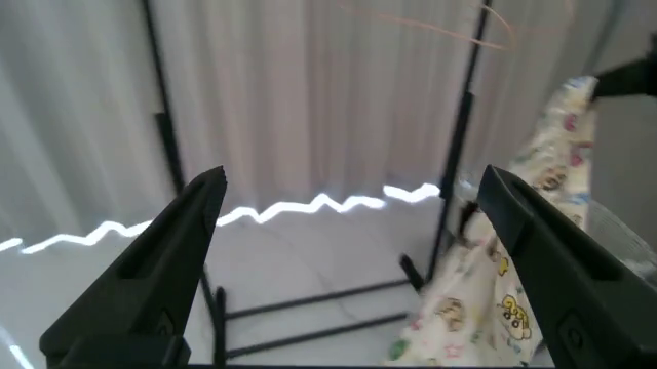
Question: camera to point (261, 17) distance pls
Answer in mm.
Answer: 997 millimetres

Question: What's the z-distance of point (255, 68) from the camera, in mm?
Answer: 1058 millimetres

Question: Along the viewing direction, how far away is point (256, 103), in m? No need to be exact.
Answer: 1.11 metres

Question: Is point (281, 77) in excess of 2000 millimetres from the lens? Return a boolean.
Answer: false

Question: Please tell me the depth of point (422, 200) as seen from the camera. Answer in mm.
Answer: 1621 millimetres

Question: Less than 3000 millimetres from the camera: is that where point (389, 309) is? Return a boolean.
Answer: true

